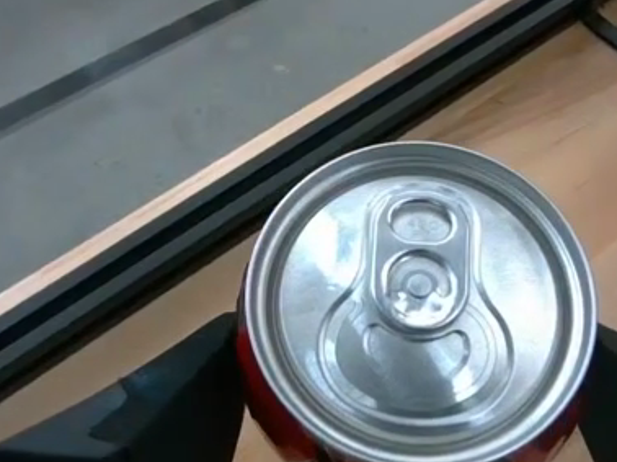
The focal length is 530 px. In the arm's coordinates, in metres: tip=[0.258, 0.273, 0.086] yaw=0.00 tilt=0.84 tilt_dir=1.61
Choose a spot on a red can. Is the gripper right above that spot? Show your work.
Red can: pixel (421, 307)
Spot straight below the gripper: (407, 338)
Gap right in the image: about 0.000 m
Gap up in the image: about -0.007 m, after correcting for the viewing angle (in raw pixels, the point is above the landing spot)
Image right, in the arm's axes = (cos(yaw), sin(yaw)) = (cos(0.00), sin(0.00)) = (1.000, 0.000)
Image up, in the arm's axes = (-sin(yaw), cos(yaw)) = (0.000, 1.000)
Move = gap right * image right + gap up * image up = 0.000 * (1.000, 0.000) + (-0.007) * (0.000, 1.000) = (0.000, -0.007) m
Target = tip + move = (0.258, 0.273) + (0.000, -0.007) = (0.258, 0.266) m
Distance to move = sqrt(0.000^2 + (-0.007)^2) = 0.007 m
Lined up (within 0.02 m)? 0.007 < 0.02, so yes
